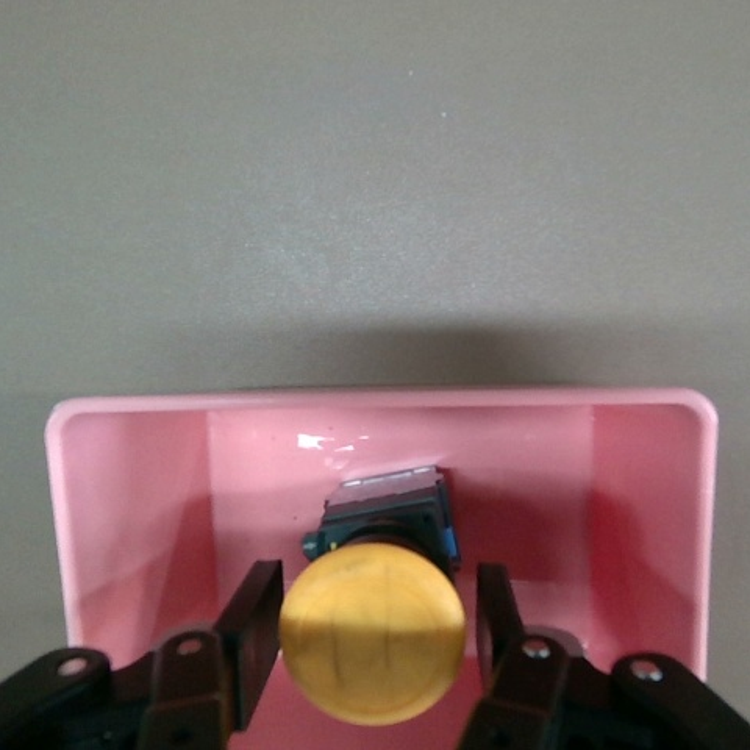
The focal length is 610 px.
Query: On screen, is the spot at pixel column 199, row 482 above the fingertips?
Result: yes
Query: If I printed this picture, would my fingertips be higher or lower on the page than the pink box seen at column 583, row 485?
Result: lower
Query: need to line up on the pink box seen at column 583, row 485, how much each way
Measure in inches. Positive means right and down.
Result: (2.5, -0.8)
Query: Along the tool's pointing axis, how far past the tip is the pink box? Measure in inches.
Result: 1.5
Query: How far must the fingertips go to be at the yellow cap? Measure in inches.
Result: 1.7
